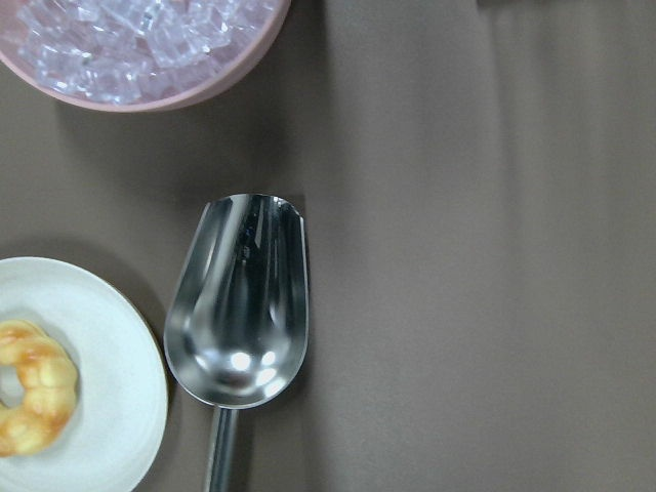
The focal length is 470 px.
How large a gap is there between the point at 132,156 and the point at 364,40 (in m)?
0.193

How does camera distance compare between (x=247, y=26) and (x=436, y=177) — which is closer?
(x=247, y=26)

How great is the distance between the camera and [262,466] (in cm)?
36.9

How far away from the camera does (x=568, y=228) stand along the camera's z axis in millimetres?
341

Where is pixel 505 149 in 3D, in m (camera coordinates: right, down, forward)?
(0.127, -0.068, 0.340)

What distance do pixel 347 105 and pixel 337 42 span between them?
4.5 cm

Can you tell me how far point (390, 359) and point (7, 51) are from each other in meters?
0.315

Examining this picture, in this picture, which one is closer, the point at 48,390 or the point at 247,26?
the point at 247,26

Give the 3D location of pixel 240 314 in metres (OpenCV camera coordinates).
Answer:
(-0.062, 0.049, 0.333)

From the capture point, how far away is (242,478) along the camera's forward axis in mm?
371

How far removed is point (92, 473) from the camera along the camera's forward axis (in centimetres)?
37.2

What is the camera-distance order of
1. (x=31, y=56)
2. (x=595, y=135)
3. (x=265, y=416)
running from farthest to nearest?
(x=265, y=416)
(x=595, y=135)
(x=31, y=56)

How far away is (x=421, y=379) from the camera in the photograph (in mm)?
356

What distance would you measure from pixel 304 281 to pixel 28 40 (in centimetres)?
22.8

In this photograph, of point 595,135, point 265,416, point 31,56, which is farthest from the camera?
point 265,416

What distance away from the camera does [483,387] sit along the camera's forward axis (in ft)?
1.158

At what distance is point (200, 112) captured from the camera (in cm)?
35.5

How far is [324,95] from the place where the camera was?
34.7 centimetres

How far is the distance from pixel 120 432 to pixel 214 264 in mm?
161

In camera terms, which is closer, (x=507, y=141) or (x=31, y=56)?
(x=31, y=56)

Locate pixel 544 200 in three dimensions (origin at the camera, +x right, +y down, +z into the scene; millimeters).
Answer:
(155, -32, 341)

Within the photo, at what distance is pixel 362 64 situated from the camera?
344 mm

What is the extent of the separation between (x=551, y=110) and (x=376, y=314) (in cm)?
19.3
